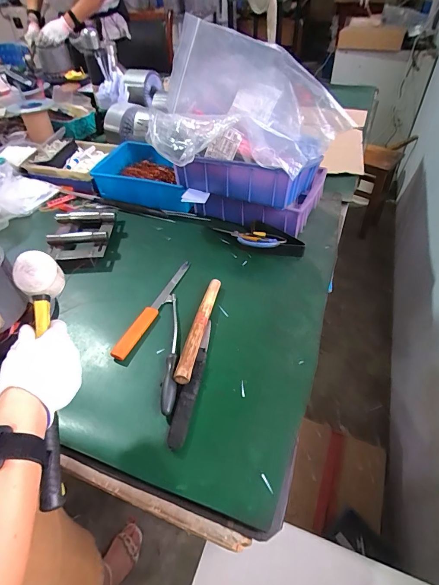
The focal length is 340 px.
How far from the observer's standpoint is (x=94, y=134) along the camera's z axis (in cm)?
130.9

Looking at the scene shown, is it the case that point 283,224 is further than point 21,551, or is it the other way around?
point 283,224

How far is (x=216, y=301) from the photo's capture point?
2.280ft

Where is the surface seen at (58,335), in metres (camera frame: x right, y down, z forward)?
(-0.193, 0.051, 0.405)

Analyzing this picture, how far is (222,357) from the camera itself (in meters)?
0.590

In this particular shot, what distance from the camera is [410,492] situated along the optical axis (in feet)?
2.987

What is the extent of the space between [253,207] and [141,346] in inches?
16.19

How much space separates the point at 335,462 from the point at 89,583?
76.1 centimetres

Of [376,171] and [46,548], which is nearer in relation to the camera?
[46,548]

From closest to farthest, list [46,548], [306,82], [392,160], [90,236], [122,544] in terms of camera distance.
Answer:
[46,548]
[306,82]
[90,236]
[122,544]
[392,160]

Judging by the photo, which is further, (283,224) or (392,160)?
(392,160)

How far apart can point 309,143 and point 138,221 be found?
469mm

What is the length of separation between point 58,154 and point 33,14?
1.715 metres

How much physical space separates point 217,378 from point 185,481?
163 mm

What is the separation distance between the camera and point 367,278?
1.960 metres

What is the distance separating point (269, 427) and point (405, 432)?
803 mm

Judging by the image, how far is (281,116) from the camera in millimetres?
789

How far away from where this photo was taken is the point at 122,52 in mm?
1847

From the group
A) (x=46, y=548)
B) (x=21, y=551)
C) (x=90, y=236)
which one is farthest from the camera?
(x=90, y=236)

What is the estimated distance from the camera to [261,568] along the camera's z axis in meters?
0.522

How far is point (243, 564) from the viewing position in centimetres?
52.5

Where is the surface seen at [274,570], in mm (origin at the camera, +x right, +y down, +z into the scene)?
(84, 427, 520)

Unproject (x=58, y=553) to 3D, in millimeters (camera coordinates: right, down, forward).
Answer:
(-234, 380, 494)
